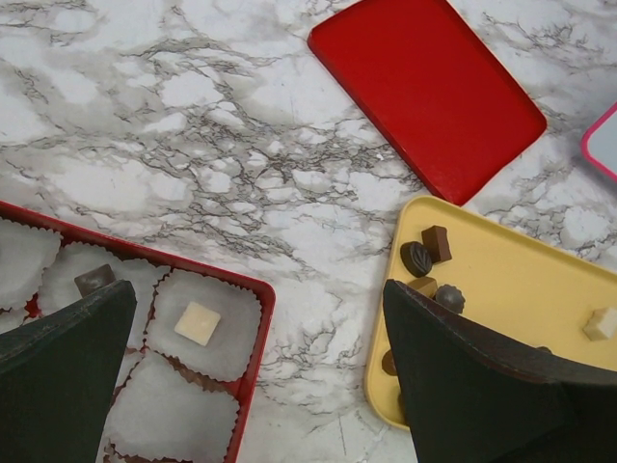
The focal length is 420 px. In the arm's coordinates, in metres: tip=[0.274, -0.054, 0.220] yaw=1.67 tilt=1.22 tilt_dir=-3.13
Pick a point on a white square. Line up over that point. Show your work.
White square: pixel (198, 322)
Where the gripper would land: (207, 341)
Offset right in the picture: about -0.009 m
Offset up in the picture: about 0.014 m
Picture right, in the arm's axes = (cos(yaw), sin(yaw)) = (cos(1.67), sin(1.67)) = (-0.099, 0.995)
Picture up, in the arm's axes = (-sin(yaw), cos(yaw)) = (-0.995, -0.099)
Move = offset right * picture right + offset up * picture up = -0.009 * (-0.099, 0.995) + 0.014 * (-0.995, -0.099) = (-0.013, -0.010) m
Goal = tip + move = (0.274, -0.054) + (-0.013, -0.010) = (0.261, -0.064) m
Length of the move = sqrt((-0.013)^2 + (-0.010)^2) = 0.016 m
Lined up before the move (within 0.02 m)? 0.016 < 0.02, so yes
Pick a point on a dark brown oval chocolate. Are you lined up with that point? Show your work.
Dark brown oval chocolate: pixel (414, 255)
Where the gripper would land: (207, 341)
Offset right in the picture: about 0.187 m
Offset up in the picture: about 0.082 m
Picture right, in the arm's axes = (cos(yaw), sin(yaw)) = (cos(1.67), sin(1.67)) = (-0.099, 0.995)
Picture up, in the arm's axes = (-sin(yaw), cos(yaw)) = (-0.995, -0.099)
Move = offset right * picture right + offset up * picture up = 0.187 * (-0.099, 0.995) + 0.082 * (-0.995, -0.099) = (-0.100, 0.178) m
Goal = tip + move = (0.274, -0.054) + (-0.100, 0.178) = (0.174, 0.124) m
Length of the move = sqrt((-0.100)^2 + 0.178^2) = 0.204 m
Lined up (within 0.02 m)? 0.204 >= 0.02, so no
